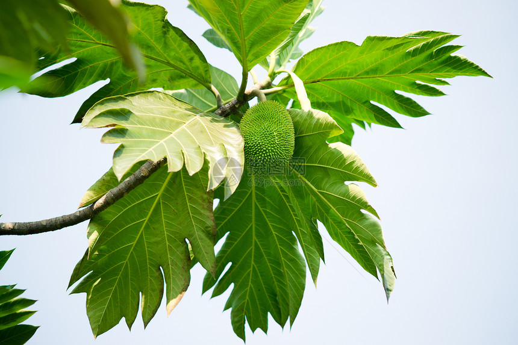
**Estimate how far from the lens the green spiky fruit at (267, 138) is. In millimetres, please.**
The distance between the camera and the green spiky fruit at (267, 138) comes out to 988 mm.

**Range to the sunlit leaf at (169, 135) in millimetres?**
Relative to the camera, the sunlit leaf at (169, 135) sits at a depth of 891 mm.

**is the surface at (195, 94) behind the surface at (283, 121) depth-wise
True or false?**
true

**So how far away from us is the surface at (350, 204) in this picture in millimetres?**
The range from the camera to the surface at (350, 204) is 1030 mm.

**Find out if the surface at (290, 291) is farther than 3000 mm from the camera
True or false?**
false

